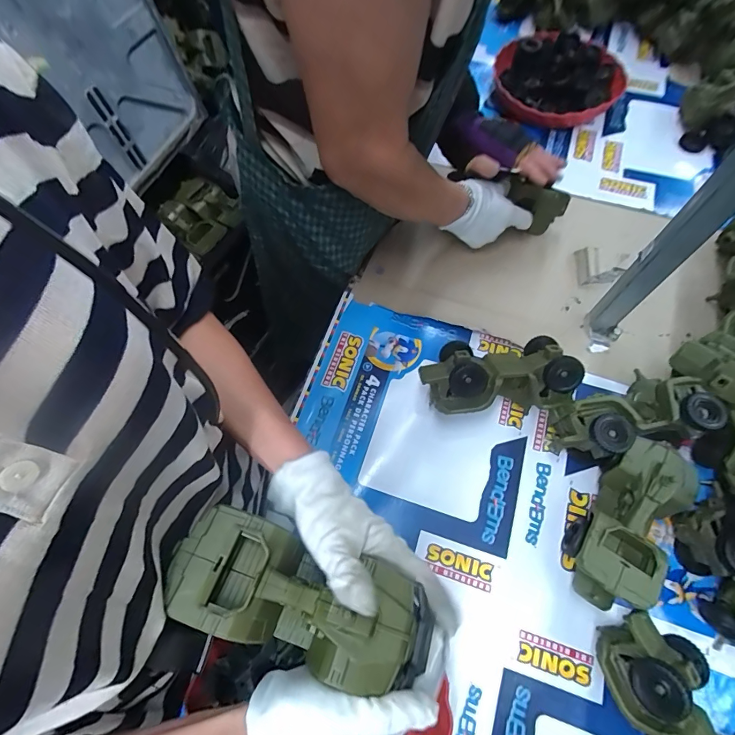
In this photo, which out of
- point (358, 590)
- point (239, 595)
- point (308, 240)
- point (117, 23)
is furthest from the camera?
point (117, 23)

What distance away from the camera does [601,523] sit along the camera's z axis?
1.402 ft

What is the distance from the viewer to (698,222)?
405 mm

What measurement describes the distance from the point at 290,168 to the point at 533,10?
76.9cm

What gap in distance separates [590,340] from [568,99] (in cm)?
46.8

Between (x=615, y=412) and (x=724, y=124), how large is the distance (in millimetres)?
631

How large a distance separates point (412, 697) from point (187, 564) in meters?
0.175

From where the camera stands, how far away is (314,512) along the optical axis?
1.045 ft

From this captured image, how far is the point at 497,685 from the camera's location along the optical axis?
42.3cm

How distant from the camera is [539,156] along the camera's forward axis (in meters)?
0.559

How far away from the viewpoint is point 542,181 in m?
0.572

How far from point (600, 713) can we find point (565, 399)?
1.062 ft

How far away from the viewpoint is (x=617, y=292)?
0.528m

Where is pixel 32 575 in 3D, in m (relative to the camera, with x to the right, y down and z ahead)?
(-0.142, 0.088, 0.172)

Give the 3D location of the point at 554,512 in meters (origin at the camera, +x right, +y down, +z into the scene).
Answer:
(0.227, 0.176, 0.493)

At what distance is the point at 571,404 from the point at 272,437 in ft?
1.125

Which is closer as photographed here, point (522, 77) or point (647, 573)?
point (647, 573)

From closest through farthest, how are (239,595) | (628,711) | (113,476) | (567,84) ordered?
(113,476) → (239,595) → (628,711) → (567,84)

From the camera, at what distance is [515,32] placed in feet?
2.929

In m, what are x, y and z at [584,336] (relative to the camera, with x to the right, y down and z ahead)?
(0.319, -0.045, 0.594)

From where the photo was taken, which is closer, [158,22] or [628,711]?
[628,711]

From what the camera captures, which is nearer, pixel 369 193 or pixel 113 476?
pixel 113 476

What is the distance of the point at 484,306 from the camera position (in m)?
0.620
